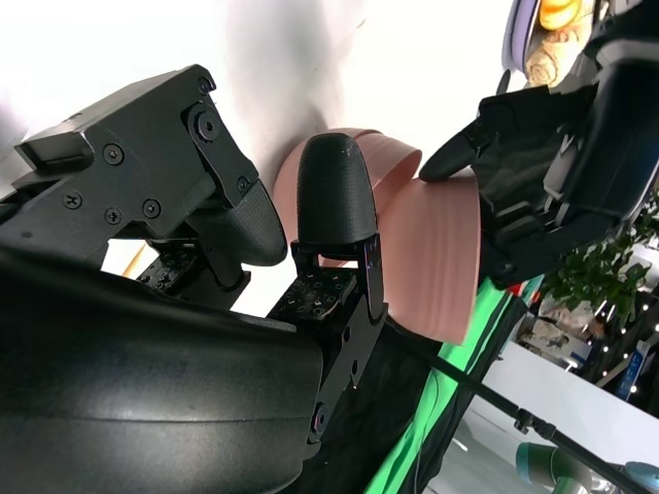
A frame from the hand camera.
In this photo, of point (573, 424) and point (111, 251), the more distant one is point (573, 424).
Point (496, 430) has a depth from the camera of 174.7 centimetres.
Point (511, 214) is at a depth of 24.9 centimetres.
Point (149, 142) sits 8.0 centimetres from the camera.
